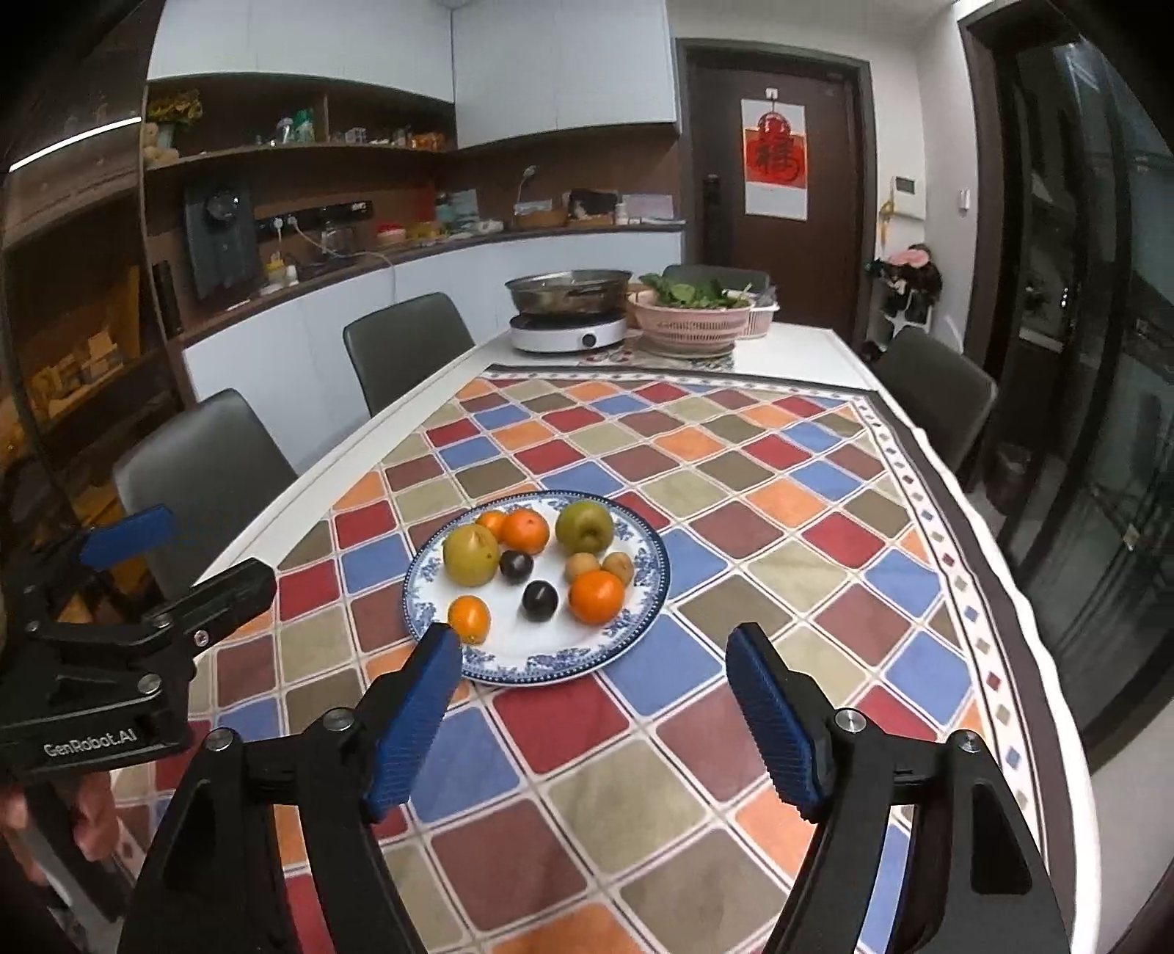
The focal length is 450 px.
Prompt: Which object has the smaller footprint in reality, the smooth orange at [596, 591] or the fruit plate at [519, 650]?
Response: smooth orange

Prompt: the spot where the smooth orange at [596, 591] is: what camera-relative move (left/right, up/down, forward/back) gets the fruit plate at [519, 650] there? Give it in cm.
Response: 5.4 to the right, 4.2 up and 0.8 forward

